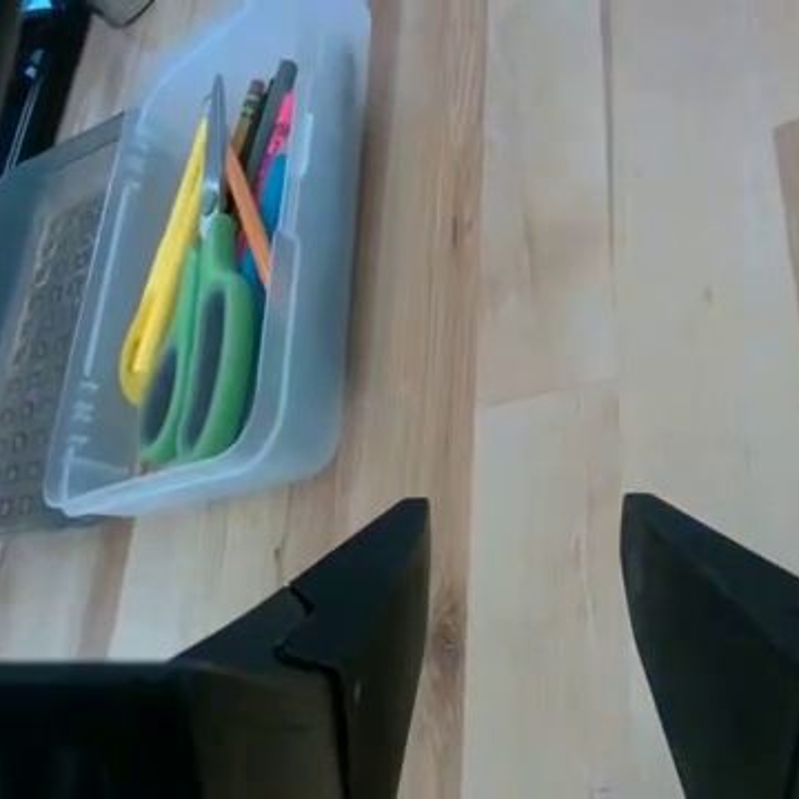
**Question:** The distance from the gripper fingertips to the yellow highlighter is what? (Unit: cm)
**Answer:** 23.9 cm.

